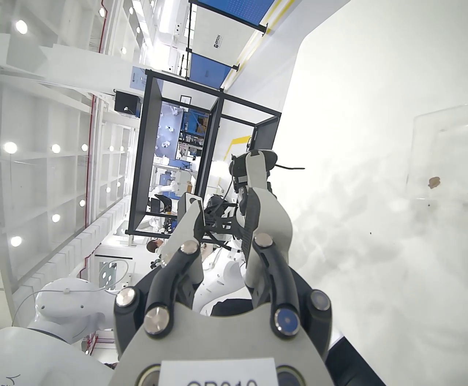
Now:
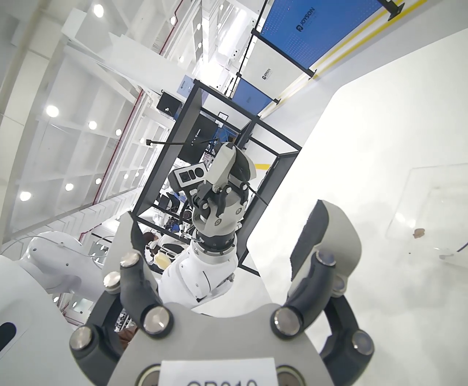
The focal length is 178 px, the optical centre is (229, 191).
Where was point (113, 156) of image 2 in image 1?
[88, 173]
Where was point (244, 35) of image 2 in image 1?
[181, 5]
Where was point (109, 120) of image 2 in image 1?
[71, 137]
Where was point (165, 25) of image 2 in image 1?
[95, 20]
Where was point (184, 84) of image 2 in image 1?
[135, 77]
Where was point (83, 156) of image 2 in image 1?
[58, 184]
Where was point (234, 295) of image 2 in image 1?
hidden
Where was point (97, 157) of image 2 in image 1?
[72, 180]
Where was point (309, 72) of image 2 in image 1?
[261, 27]
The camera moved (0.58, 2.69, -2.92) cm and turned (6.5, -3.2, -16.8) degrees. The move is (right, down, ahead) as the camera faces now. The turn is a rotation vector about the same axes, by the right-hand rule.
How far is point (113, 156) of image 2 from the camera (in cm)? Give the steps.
In image 1: (88, 173)
Lens distortion: small
Without the rotation = (88, 173) rotated by (-6.5, 3.2, 16.8) degrees = (113, 157)
Shift in y = 157 − 156 = 1 px, too small to triangulate
Depth by eye ≈ 477.3 cm
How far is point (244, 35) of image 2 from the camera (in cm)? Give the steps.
In image 1: (181, 5)
Lens distortion: too large to triangulate
Depth by eye ≈ 442.1 cm
